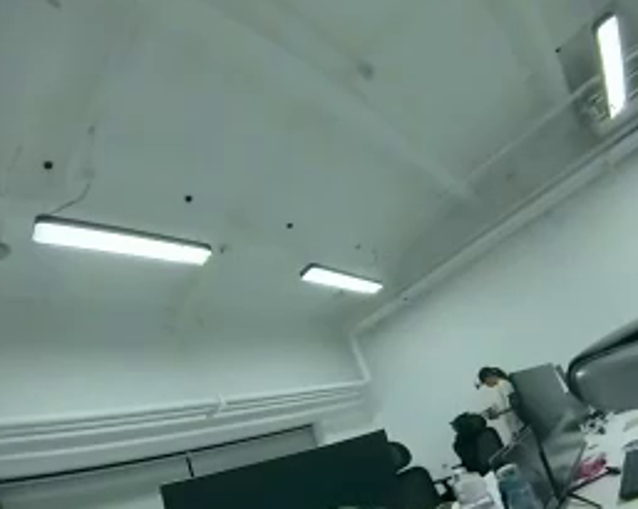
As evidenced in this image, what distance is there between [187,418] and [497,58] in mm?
4096

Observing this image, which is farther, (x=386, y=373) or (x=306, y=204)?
(x=386, y=373)

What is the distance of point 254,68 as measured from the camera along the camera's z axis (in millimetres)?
2305

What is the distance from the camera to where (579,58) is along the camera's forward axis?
302.9 centimetres

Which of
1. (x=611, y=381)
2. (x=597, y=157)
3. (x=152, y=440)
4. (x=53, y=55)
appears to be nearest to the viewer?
(x=611, y=381)

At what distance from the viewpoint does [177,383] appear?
3.222 m

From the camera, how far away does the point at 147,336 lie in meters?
3.338

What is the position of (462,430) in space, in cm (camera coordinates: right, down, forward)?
(115.7, 138.9, 263.1)

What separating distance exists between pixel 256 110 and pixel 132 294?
200.1cm

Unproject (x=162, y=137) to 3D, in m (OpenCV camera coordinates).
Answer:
(-1.061, -0.818, 2.501)

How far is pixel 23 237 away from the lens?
2386 mm

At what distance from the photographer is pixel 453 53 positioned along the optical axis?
2771mm

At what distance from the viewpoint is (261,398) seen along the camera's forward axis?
349.8cm

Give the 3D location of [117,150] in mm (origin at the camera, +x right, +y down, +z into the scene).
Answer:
(-1350, -738, 2420)

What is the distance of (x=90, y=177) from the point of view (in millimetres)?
2435

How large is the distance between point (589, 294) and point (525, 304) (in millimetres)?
704

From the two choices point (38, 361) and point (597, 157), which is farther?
point (597, 157)

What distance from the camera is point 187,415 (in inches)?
117.11

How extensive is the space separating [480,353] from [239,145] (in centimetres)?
331.4

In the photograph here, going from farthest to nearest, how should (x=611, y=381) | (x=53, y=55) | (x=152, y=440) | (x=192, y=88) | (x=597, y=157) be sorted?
(x=597, y=157), (x=152, y=440), (x=192, y=88), (x=53, y=55), (x=611, y=381)

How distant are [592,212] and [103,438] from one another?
16.928ft

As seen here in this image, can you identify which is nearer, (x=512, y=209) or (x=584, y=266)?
(x=584, y=266)

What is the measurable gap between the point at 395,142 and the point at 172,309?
2.670m
